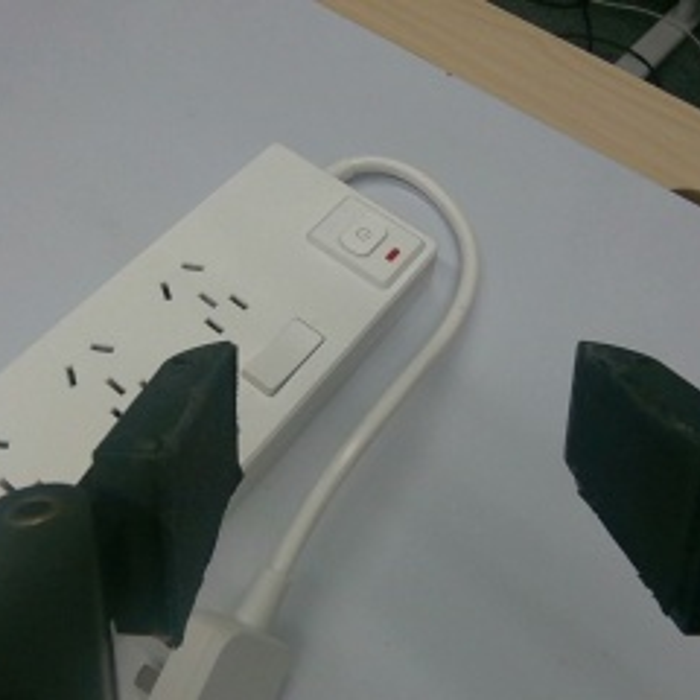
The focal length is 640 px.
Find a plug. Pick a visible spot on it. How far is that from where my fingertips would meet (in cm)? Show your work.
Where the fingertips would meet: at (396, 386), depth ~ 11.2 cm
Plug: at (228, 663), depth ~ 16.5 cm
Forward = object depth - fingertip depth = 16.5 - 11.2 = 5.3 cm
Right of the fingertips ~ -3.9 cm
Down from the fingertips ~ 7.6 cm
Straight-line distance = sqrt(forward**2 + right**2 + down**2) = sqrt(5.3**2 + (-3.9)**2 + 7.6**2) = 10.1 cm
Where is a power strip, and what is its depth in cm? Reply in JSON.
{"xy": [284, 269], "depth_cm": 23.9}
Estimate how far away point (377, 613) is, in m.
0.206
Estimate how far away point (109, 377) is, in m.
0.214
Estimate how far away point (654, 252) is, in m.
0.282
